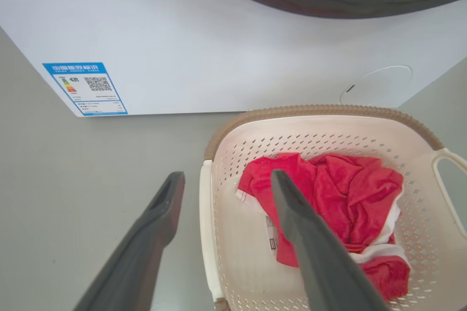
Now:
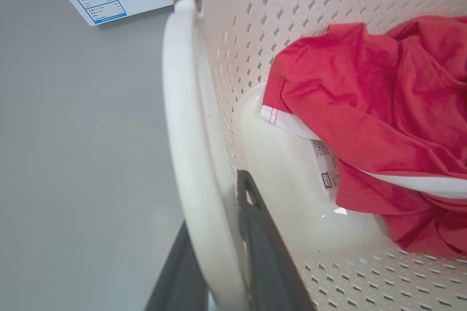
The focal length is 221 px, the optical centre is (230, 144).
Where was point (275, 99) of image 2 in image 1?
moved
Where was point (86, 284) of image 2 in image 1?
out of view
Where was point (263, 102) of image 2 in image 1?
moved
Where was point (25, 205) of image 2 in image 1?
out of view
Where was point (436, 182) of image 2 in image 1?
out of view
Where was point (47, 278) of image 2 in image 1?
out of view
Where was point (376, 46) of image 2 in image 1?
moved
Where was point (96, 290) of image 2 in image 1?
out of view
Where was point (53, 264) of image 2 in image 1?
out of view
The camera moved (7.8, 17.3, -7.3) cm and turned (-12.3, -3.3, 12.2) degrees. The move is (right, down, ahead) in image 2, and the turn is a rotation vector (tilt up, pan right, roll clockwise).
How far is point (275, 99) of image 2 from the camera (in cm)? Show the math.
In image 1: it moved, so can't triangulate
Estimated depth ~ 20.4 cm
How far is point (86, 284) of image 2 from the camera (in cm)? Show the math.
In image 1: out of view, so can't triangulate
Estimated depth ~ 34.7 cm
